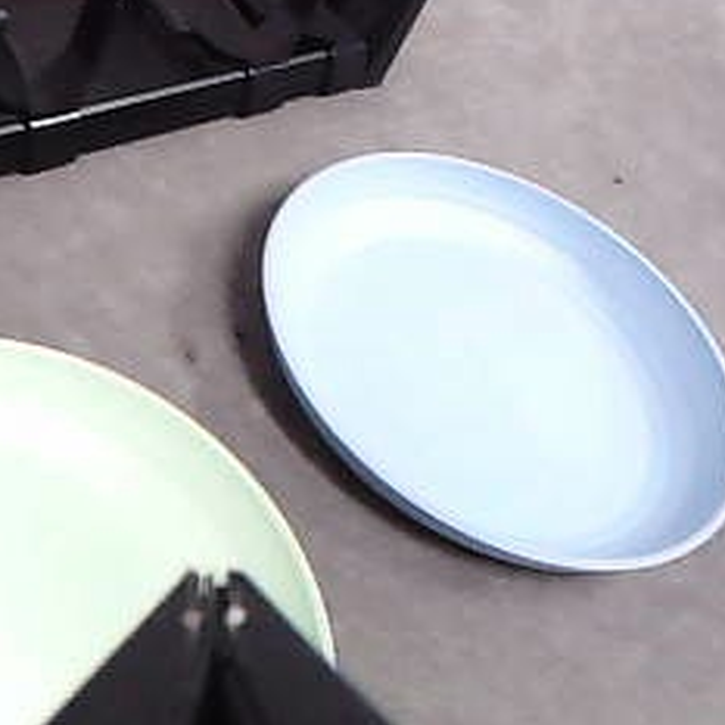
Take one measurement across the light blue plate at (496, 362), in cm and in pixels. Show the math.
Physical size ≈ 20.0 cm
Opposite edges: (289, 195), (710, 532)
Size in pixels = √((710 - 289)² + (532 - 195)²) = 539 px
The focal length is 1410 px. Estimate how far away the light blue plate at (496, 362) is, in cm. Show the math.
Depth = focal length × physical size / size in pixels = 1410 × 20.0 / 539 = 52.3 cm
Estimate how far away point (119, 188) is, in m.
0.550
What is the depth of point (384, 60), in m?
0.649
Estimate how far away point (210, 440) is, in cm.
44.5
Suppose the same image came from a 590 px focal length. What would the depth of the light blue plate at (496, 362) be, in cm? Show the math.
Depth = focal length × physical size / size in pixels = 590 × 20.0 / 539 = 21.9 cm
